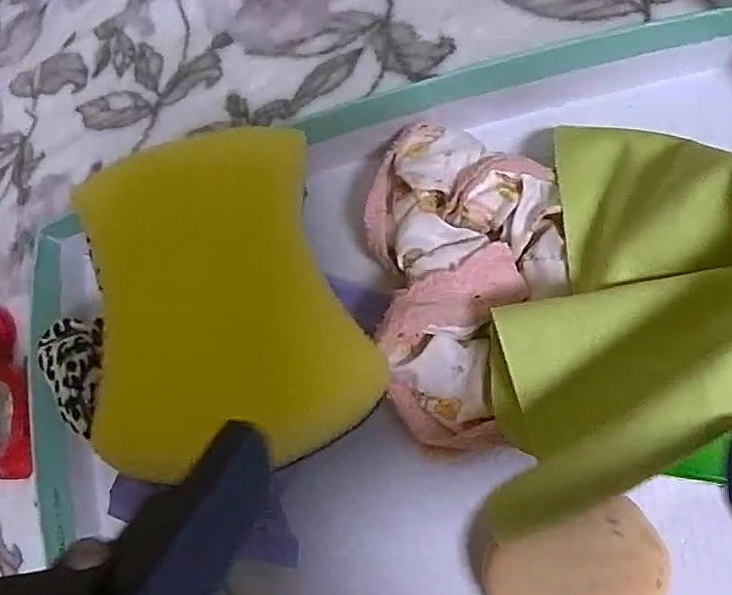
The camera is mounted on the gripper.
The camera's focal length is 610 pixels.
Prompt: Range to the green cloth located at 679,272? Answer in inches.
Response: 5.5

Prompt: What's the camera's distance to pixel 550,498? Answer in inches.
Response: 4.9

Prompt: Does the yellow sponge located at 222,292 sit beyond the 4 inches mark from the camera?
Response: Yes.

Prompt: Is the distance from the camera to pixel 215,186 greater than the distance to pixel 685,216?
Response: Yes.

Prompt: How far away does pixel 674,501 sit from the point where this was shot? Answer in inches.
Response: 6.0

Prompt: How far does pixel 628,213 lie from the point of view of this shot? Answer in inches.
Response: 5.9

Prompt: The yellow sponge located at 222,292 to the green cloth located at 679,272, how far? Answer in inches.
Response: 4.6

